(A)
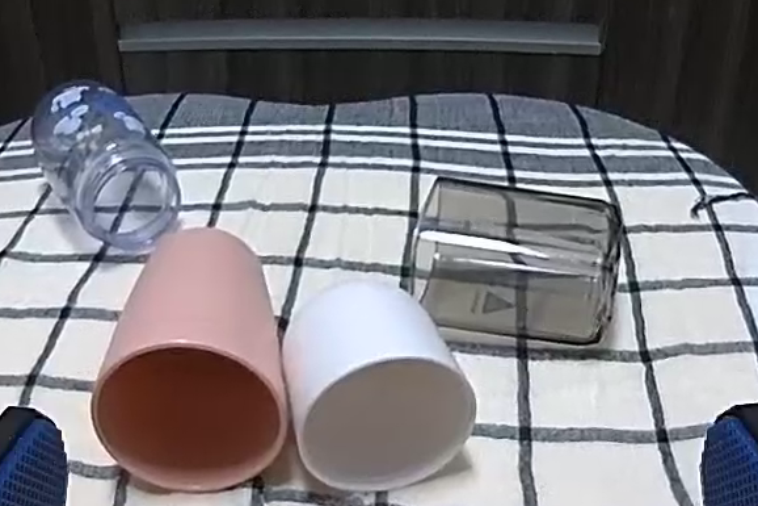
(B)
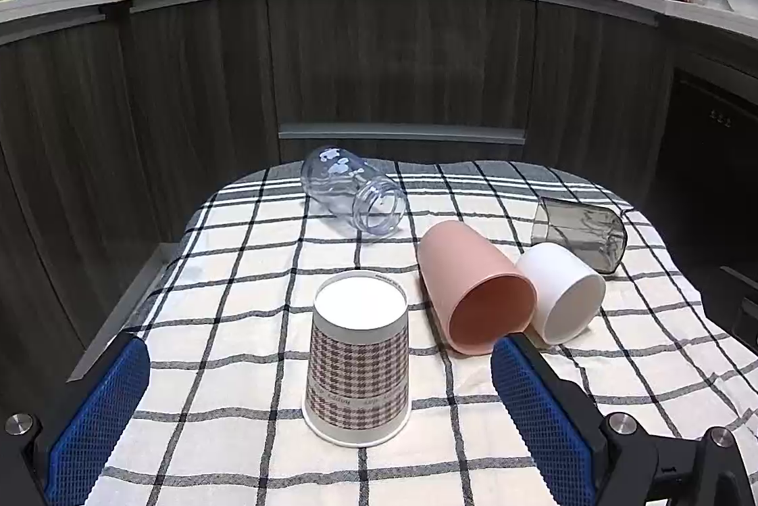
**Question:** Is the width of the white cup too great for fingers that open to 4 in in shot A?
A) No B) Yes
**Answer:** A

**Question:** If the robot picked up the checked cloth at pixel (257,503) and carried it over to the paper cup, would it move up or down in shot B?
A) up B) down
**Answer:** A

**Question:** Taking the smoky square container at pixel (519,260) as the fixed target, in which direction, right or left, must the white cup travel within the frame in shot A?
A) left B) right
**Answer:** B

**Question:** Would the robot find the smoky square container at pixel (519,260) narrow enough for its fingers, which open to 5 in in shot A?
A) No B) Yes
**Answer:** B

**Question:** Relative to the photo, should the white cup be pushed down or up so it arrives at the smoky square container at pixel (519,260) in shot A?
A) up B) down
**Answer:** A

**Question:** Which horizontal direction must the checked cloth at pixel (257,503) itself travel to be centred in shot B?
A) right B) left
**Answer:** A

